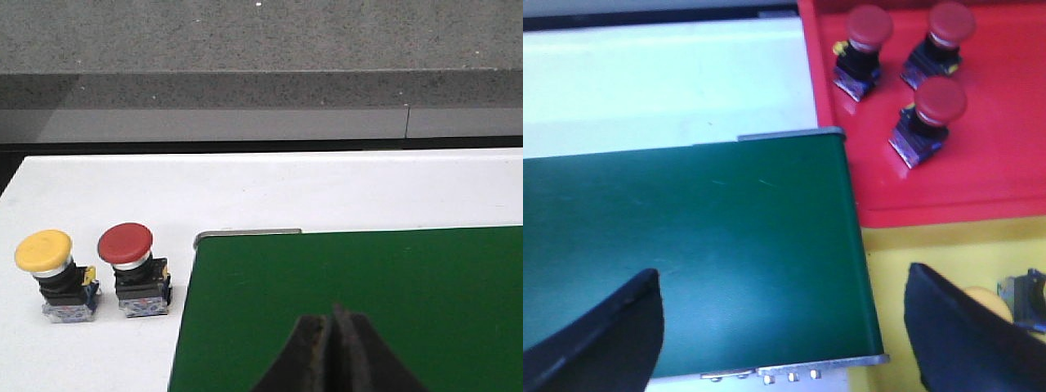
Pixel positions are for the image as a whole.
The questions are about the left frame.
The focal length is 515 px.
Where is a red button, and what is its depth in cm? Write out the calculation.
Position in the image: (129, 249)
Opposite edges: (97, 249), (152, 239)
Apparent span = √((152 - 97)² + (249 - 239)²) = 56 px
Actual span ≈ 3.9 cm
Distance = focal length · actual span / apparent span = 515 · 3.9 / 56 = 35.9 cm
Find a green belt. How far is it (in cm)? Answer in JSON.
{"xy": [433, 317], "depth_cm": 33.2}
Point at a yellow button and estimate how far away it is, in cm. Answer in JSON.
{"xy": [46, 256], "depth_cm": 36.7}
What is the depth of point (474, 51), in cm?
51.4
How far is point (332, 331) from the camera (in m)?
0.115
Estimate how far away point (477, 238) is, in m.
0.378
